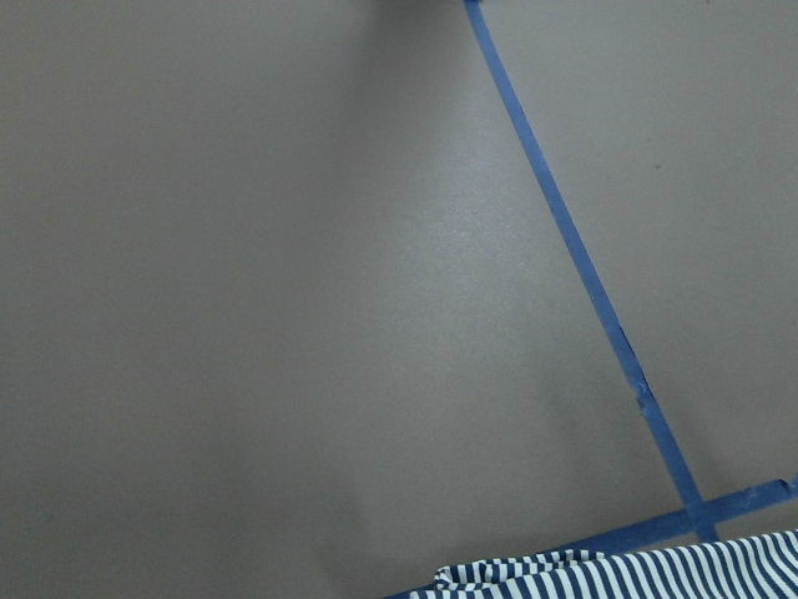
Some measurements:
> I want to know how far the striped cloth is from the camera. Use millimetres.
249 millimeters
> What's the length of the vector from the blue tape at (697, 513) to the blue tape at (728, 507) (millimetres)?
16 millimeters
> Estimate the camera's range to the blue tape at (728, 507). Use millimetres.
264 millimeters
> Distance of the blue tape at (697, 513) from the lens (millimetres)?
261 millimeters
